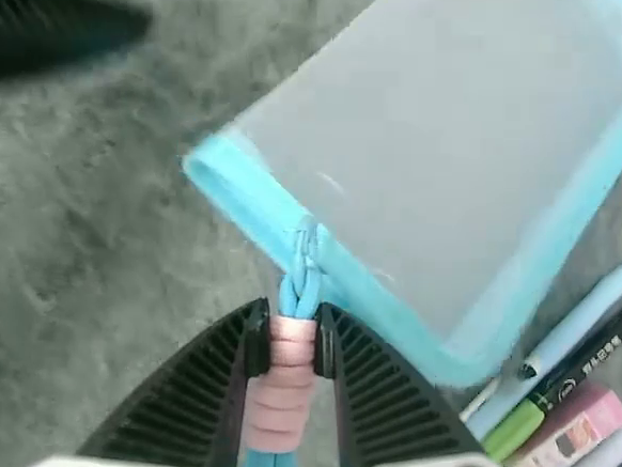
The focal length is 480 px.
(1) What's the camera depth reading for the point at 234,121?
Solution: 22.1 cm
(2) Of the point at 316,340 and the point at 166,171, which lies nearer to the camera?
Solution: The point at 316,340
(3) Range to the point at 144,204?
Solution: 21.4 cm
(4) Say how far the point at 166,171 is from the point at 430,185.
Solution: 11.7 cm
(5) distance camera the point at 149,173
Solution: 21.5 cm
